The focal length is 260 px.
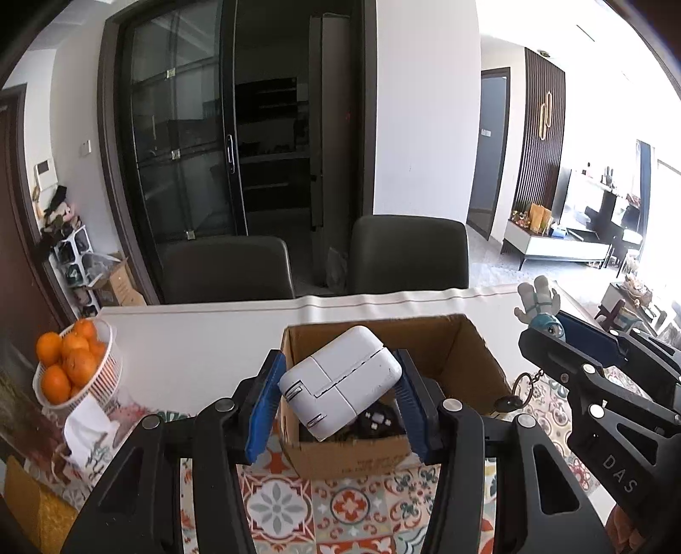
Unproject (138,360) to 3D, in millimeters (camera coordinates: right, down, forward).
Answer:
(-421, 149, 420)

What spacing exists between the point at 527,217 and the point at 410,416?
2840 millimetres

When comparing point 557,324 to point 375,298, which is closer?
point 557,324

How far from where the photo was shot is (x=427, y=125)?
3.595ft

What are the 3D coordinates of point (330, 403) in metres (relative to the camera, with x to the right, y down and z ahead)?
(-0.002, 0.039, 0.085)

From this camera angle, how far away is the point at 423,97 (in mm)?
1003

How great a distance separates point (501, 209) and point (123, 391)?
10.486 ft

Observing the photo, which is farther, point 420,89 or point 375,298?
point 420,89

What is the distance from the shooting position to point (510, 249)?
2.321m

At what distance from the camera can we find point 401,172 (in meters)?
1.242

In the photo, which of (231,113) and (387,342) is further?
(231,113)

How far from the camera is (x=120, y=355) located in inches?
16.29

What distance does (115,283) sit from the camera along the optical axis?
48.05 inches

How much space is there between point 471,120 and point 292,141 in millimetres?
2293

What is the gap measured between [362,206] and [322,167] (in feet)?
1.160

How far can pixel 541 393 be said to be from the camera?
354 millimetres

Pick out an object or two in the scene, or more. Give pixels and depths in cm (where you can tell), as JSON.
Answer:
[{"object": "patterned mat", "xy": [340, 507], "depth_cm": 24.5}, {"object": "open cardboard box", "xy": [476, 353], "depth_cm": 28.7}, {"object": "white table", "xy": [204, 341], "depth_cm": 48.3}, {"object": "white power adapter", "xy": [340, 379], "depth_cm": 8.9}, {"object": "tissue pack", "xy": [89, 431]}]

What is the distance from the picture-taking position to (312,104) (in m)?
1.198
